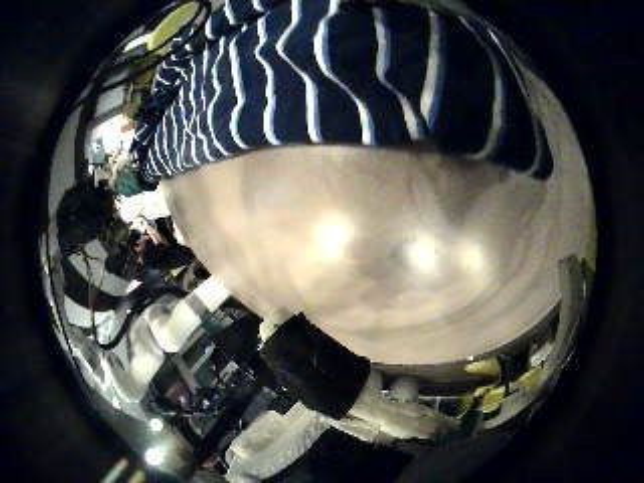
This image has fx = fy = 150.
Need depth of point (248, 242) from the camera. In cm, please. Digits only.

18.3

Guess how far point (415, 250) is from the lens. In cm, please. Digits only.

9.3

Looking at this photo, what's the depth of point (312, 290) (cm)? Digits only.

17.0

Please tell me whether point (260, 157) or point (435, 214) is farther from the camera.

point (260, 157)

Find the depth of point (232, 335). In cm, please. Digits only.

42.8

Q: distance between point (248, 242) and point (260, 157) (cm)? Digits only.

10.8

